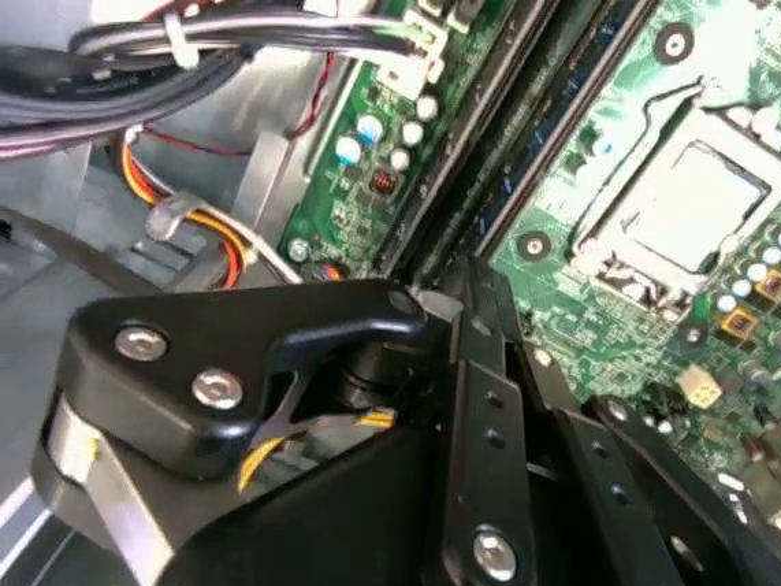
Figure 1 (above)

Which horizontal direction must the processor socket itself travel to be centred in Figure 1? left
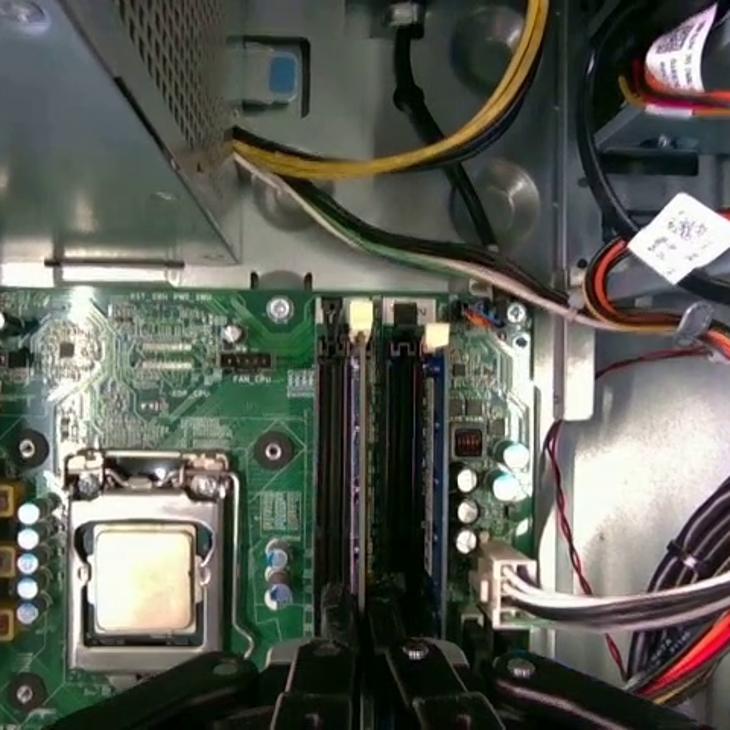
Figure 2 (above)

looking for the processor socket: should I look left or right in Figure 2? left
